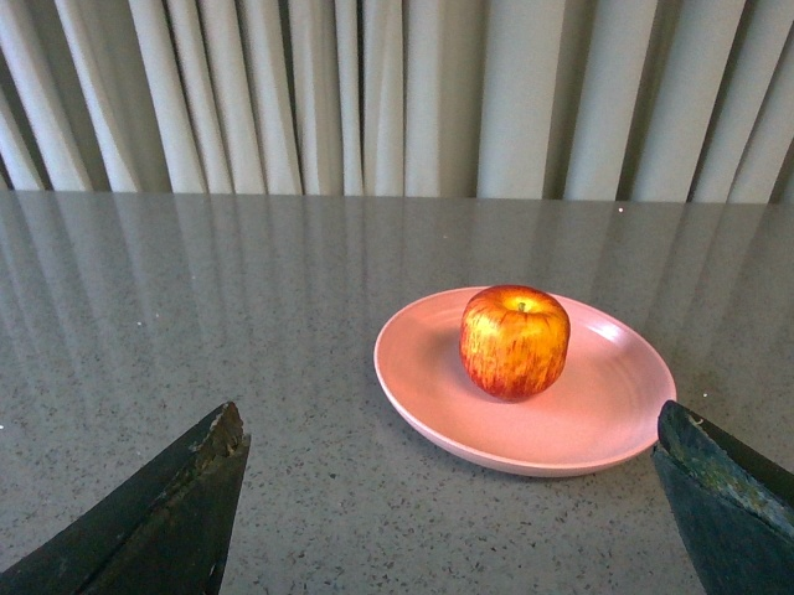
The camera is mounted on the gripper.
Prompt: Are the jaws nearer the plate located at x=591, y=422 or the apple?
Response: the apple

